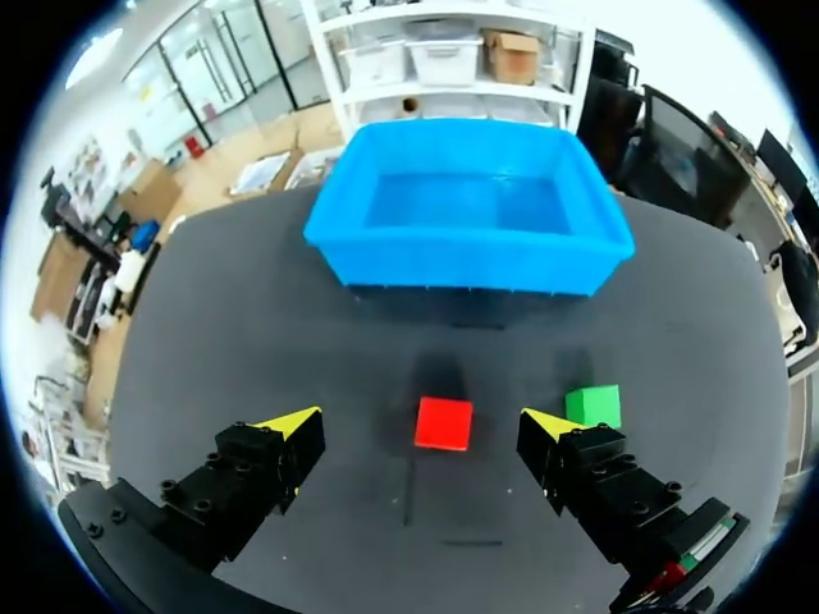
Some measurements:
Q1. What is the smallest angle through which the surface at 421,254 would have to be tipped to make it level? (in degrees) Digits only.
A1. 87

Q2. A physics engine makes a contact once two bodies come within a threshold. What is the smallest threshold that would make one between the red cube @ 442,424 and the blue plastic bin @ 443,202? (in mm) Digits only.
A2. 86

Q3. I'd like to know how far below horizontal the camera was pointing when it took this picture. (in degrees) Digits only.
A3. 63

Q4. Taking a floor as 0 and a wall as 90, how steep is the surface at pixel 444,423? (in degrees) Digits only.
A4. 2

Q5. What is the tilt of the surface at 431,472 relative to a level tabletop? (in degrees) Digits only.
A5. 0

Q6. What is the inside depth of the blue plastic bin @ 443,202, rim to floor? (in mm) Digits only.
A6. 69

